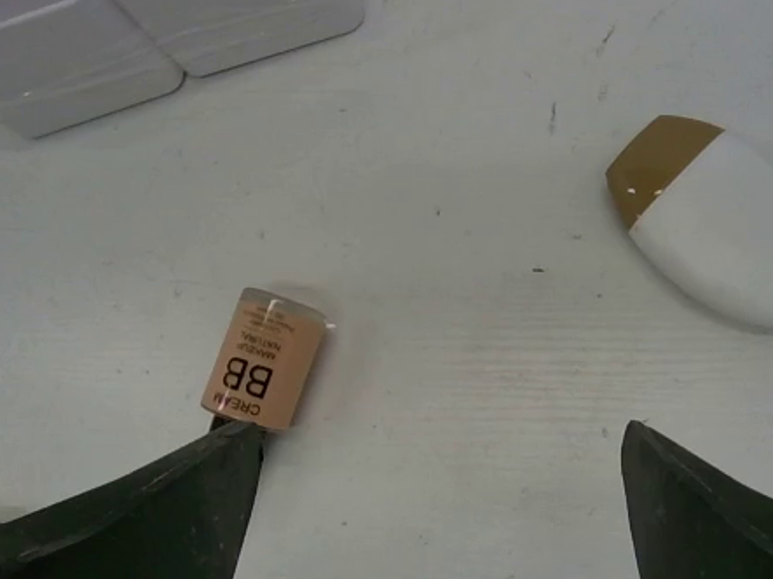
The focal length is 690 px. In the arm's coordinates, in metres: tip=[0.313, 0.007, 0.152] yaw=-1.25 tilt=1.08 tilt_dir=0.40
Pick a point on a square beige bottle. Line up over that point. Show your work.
Square beige bottle: pixel (276, 333)
Going straight down, the gripper lands at: (503, 467)
Gap right in the picture ~ -0.085 m
Gap up in the picture ~ 0.051 m
Picture right, in the arm's axes = (cos(yaw), sin(yaw)) = (cos(-1.25), sin(-1.25)) = (0.315, -0.949)
Picture up, in the arm's axes = (-sin(yaw), cos(yaw)) = (0.949, 0.315)
Move = gap right * picture right + gap up * picture up = -0.085 * (0.315, -0.949) + 0.051 * (0.949, 0.315) = (0.022, 0.097) m
Target = tip + move = (0.313, 0.007) + (0.022, 0.097) = (0.335, 0.104) m
Distance to move = sqrt(0.022**2 + 0.097**2) = 0.099 m
Lined up before the move (within 0.02 m)? 0.099 >= 0.02, so no
